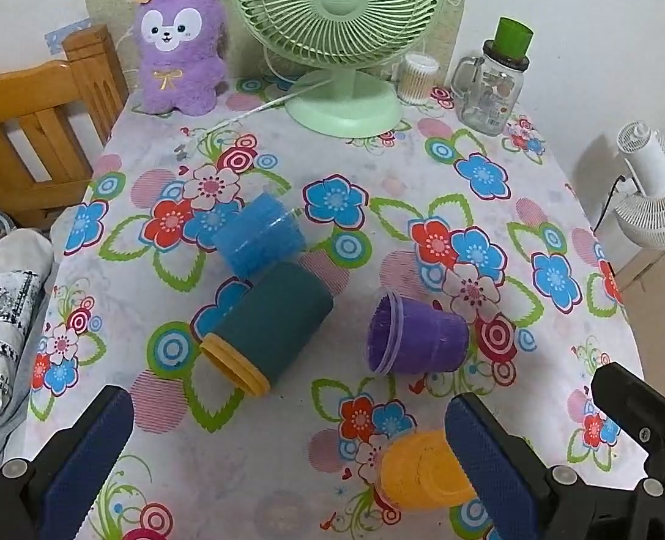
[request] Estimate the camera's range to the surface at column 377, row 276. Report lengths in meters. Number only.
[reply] 0.385
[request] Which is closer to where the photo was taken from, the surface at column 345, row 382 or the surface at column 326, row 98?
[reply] surface at column 345, row 382
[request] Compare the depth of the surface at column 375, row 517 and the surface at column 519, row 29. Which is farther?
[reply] surface at column 519, row 29
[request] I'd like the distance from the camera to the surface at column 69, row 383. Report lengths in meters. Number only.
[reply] 0.288
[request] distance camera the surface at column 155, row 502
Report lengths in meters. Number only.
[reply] 0.247
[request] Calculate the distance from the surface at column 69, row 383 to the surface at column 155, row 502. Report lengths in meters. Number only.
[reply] 0.145
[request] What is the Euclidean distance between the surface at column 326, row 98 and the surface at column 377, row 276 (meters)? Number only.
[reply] 0.290
